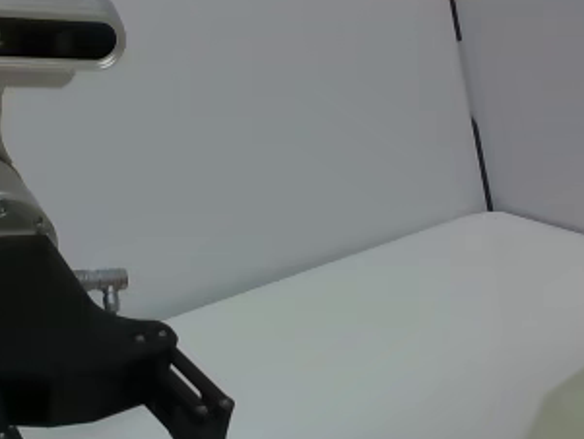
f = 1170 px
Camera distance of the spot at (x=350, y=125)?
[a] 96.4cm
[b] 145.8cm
a
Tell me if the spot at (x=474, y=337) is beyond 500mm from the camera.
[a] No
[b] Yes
b
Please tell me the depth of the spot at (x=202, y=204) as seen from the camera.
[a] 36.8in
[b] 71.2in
a
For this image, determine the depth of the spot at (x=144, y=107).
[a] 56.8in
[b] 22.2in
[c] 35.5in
c
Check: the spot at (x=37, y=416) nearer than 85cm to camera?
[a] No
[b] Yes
b
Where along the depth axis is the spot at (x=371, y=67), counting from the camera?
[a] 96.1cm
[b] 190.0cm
a
